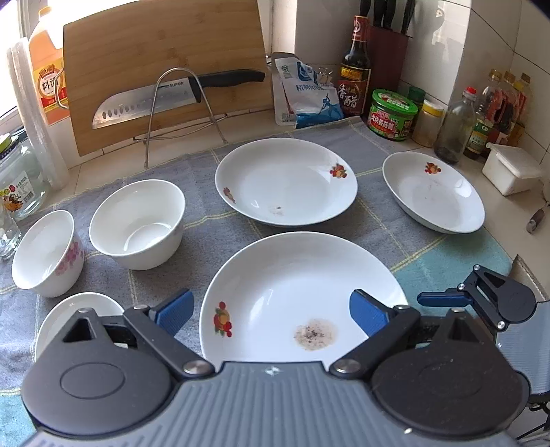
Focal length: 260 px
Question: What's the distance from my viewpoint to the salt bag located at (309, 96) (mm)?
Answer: 454 mm.

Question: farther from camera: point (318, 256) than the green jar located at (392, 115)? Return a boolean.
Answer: False

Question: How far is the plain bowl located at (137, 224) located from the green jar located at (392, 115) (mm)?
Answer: 482 mm.

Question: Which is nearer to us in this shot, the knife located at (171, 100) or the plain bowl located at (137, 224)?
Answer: The plain bowl.

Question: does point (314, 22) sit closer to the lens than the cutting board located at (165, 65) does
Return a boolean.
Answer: False

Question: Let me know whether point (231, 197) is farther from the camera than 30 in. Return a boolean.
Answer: False

